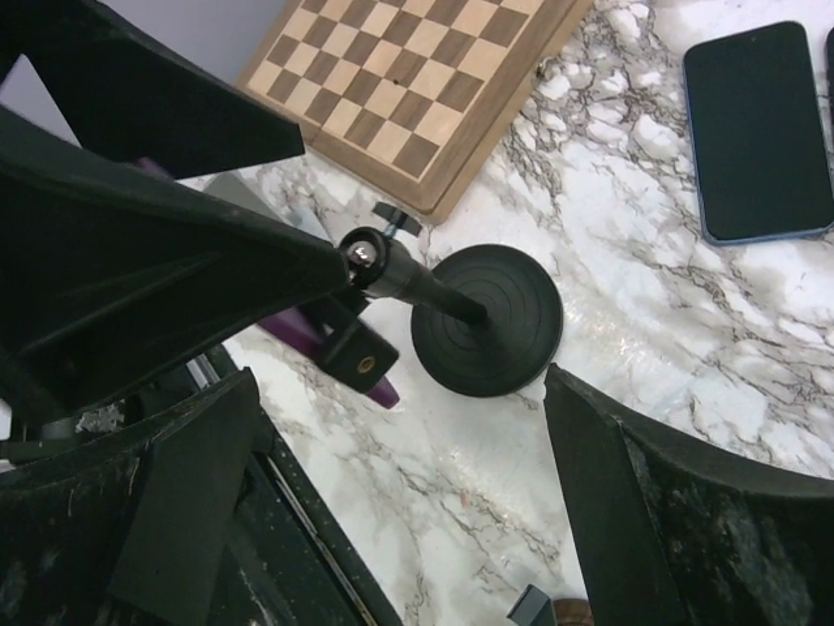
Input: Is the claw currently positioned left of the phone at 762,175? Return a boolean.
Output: True
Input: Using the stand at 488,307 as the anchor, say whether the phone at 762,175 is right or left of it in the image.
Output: Right.
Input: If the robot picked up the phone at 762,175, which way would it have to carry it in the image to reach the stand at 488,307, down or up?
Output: Down.
